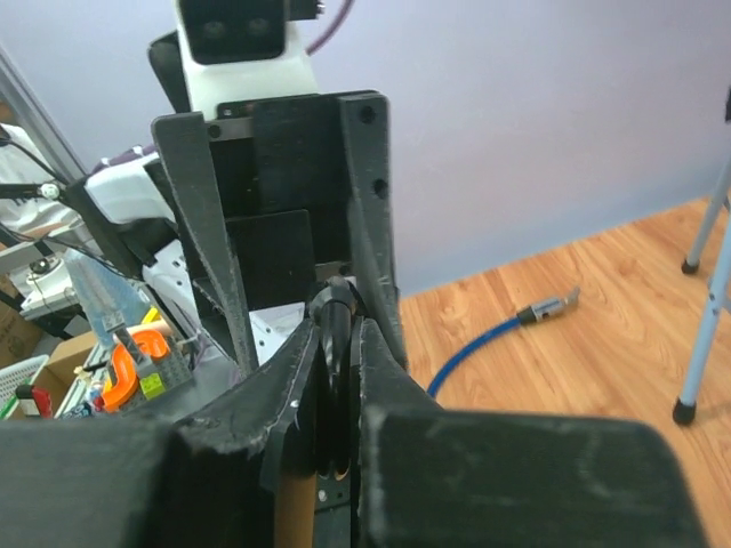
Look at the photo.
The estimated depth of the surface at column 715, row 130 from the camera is 0.788 metres.
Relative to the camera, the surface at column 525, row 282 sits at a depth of 0.773 metres.
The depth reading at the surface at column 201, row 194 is 0.192 metres.
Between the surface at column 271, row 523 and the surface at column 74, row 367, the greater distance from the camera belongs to the surface at column 74, row 367.
